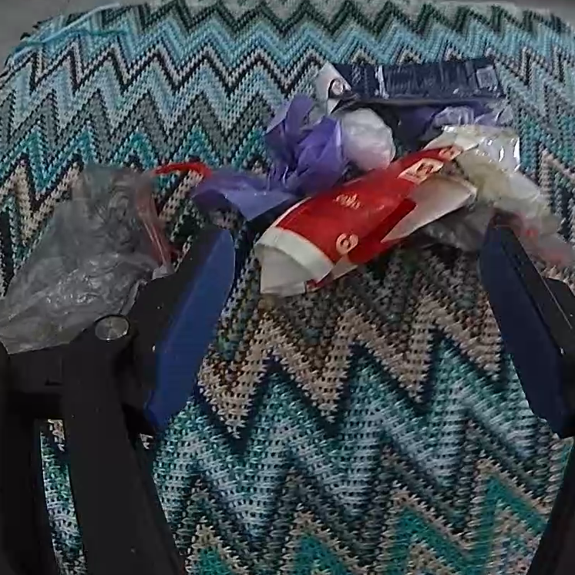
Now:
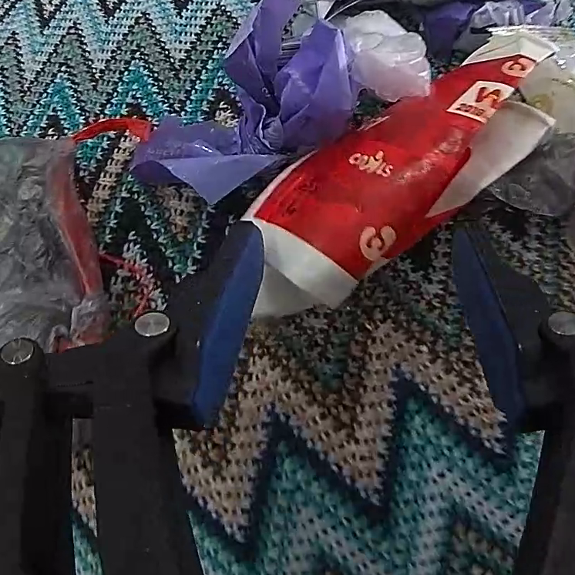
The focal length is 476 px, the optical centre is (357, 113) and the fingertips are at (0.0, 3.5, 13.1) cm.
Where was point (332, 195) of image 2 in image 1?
[323, 215]
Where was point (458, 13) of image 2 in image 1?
[425, 114]
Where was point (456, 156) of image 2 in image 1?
[398, 202]
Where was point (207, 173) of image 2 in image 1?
[247, 201]
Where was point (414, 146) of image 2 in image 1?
[374, 194]
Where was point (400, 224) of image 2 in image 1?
[361, 236]
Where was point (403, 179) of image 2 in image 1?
[366, 212]
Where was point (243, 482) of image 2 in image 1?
[245, 397]
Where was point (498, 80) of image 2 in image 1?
[434, 160]
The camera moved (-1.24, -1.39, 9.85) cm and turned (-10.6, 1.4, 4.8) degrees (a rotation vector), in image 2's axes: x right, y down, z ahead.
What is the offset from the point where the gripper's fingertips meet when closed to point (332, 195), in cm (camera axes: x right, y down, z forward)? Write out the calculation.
Match in image 1: (323, 215)
Lens distortion: small
With the camera's turn undone = (323, 215) rotated by (10.6, -1.4, -4.8) degrees = (317, 129)
Shift in y = 129 - 195 = -66 px
Pixels from centre = 129 - 113 = 16 px
Depth = (focal length * move down - pixels from centre * move ahead) / shift = (476 * (-1.39) - 16 * 9.85) / (-66) = (-661.64 - 157.6) / (-66) = -819.24 / (-66) = 12.4 cm
Right of the camera = (x - centre x) * depth / focal length = (332 - 357) * 12.4 / 476 = -0.7 cm
Down from the camera = (y - centre y) * depth / focal length = (195 - 113) * 12.4 / 476 = 2.1 cm
From the fingertips = (right, down, depth) - fingertips = (-0.7, 2.1, 12.4) - (0.0, 3.5, 13.1) = (-0.7, -1.4, -0.7) cm
Is that point where the fingertips would close? maybe
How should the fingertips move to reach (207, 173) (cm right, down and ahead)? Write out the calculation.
Match in image 1: (247, 201)
Lens distortion: small
With the camera's turn undone = (247, 201) rotated by (10.6, -1.4, -4.8) degrees = (241, 122)
Shift in y = 122 - 173 = -51 px
Pixels from centre = 122 - 113 = 9 px
Depth = (focal length * move down - pixels from centre * move ahead) / shift = (476 * (-1.39) - 9 * 9.85) / (-51) = (-661.64 - 88.65) / (-51) = -750.29 / (-51) = 14.7 cm
Right of the camera: about -4.8 cm
Down from the camera: about 2.0 cm
From the fingertips = (right, down, depth) - fingertips = (-4.8, 2.0, 14.7) - (0.0, 3.5, 13.1) = (-4.8, -1.5, 1.6) cm
Is that point where the fingertips would close? no
